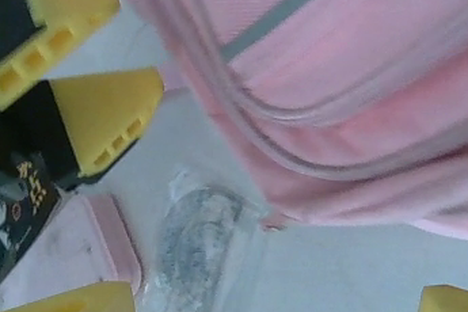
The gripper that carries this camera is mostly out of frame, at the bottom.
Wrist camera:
If we only count the gripper's forward direction, how far is the bag at [426, 2] from the fingertips? Answer in millimeters. -> 124 millimetres
how much up/down does the arm need to go, in the gripper frame, to face the bag at [426, 2] straight on
Answer in millimeters. -> 23 millimetres up
Is the bag at [426, 2] rightward of where the gripper currently is? True or false? -> True
